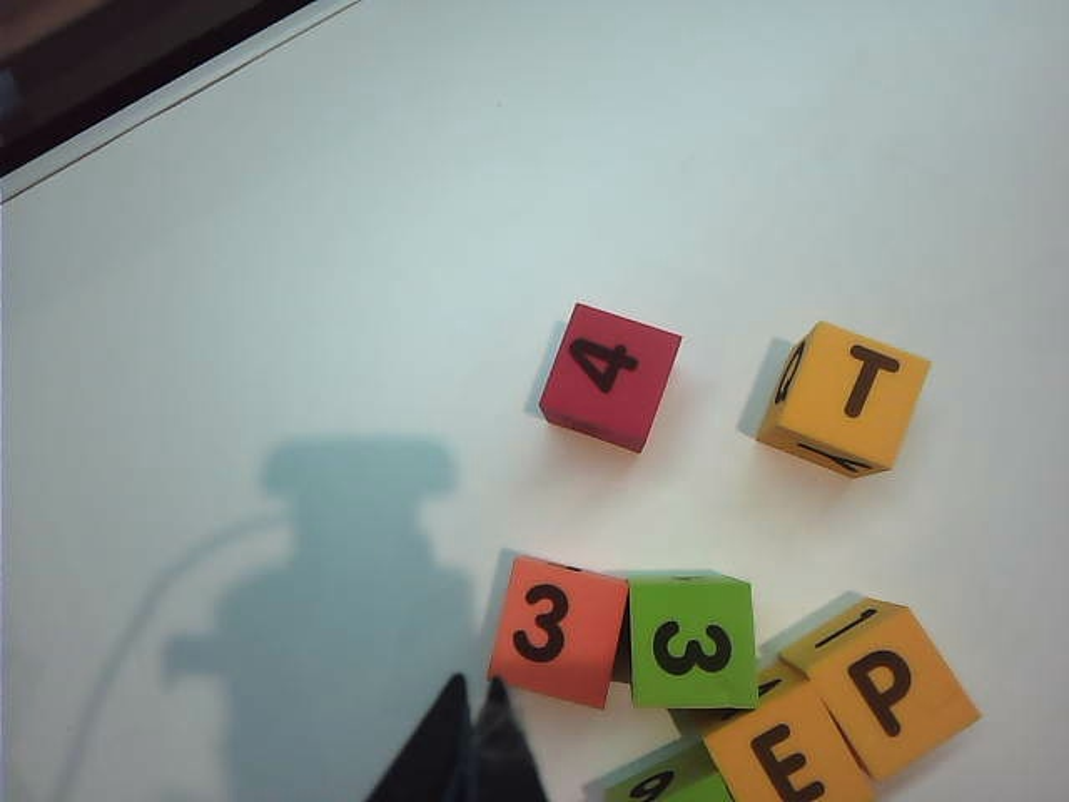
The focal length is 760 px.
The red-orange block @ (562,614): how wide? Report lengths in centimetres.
Around 5.0 centimetres.

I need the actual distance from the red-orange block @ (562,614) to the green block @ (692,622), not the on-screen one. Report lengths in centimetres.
Around 5.4 centimetres.

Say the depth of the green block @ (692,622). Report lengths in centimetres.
Around 31.6 centimetres.

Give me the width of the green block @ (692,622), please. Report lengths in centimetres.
Around 5.0 centimetres.

